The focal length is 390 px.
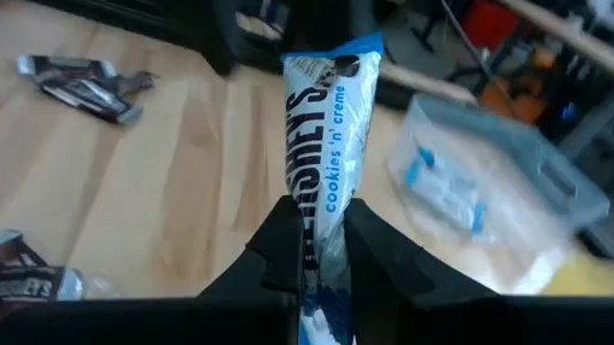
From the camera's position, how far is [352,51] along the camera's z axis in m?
0.113

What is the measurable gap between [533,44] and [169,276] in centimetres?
386.6

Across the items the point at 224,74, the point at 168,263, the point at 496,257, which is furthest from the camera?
the point at 496,257

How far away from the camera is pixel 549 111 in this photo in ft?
9.071

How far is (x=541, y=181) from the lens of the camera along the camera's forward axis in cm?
47.5

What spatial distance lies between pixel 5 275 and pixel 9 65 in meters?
0.230

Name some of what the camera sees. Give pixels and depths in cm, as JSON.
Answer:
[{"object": "blue-and-white candy bar", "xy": [326, 121], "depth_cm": 10.4}]

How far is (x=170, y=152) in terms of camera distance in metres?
0.332

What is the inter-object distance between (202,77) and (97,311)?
0.440m

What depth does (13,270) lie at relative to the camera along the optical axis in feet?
0.647

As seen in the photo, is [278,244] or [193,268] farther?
[193,268]

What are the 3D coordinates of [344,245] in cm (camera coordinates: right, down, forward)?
(0.9, 1.7, 9.3)

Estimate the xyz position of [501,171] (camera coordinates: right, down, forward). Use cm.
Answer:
(27.4, -0.1, 56.2)

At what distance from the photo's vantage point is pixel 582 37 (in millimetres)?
2582

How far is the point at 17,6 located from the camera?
40.7 cm

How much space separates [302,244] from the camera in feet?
0.257

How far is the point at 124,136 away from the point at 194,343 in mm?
326

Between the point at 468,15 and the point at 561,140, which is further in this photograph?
the point at 468,15
